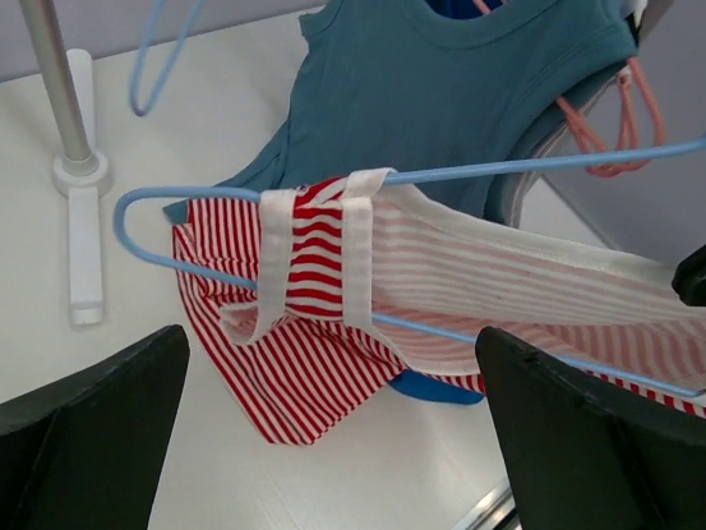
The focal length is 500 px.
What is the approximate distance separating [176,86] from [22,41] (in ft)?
0.58

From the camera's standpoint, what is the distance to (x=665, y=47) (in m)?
0.62

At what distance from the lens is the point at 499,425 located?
13.6 centimetres

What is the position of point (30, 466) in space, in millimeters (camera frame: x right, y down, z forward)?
(-49, 31, 73)

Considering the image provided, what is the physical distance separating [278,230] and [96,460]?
11.8 cm

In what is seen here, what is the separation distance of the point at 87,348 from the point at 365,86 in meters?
0.36

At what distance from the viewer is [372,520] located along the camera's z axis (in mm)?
450

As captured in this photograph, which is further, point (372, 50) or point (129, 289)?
point (129, 289)

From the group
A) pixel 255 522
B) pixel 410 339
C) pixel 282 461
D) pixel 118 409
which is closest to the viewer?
pixel 118 409

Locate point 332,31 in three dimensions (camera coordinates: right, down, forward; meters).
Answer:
(-0.021, -0.240, 0.515)

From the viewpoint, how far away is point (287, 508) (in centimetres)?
43.8

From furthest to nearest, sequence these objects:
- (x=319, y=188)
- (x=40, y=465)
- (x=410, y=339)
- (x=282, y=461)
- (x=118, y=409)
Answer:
(x=282, y=461) > (x=410, y=339) > (x=319, y=188) > (x=118, y=409) > (x=40, y=465)

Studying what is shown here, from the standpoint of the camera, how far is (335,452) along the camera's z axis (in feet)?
1.55

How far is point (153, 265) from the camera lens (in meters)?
0.52

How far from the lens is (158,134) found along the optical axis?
24.12 inches

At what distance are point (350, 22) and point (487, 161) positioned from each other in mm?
219

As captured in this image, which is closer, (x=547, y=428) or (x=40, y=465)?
(x=40, y=465)

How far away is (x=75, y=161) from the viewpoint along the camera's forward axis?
1.690ft

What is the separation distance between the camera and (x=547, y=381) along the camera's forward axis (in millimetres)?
106

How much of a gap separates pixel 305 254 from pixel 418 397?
0.36m

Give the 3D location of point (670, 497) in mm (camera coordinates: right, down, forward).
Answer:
(43, 31, 67)
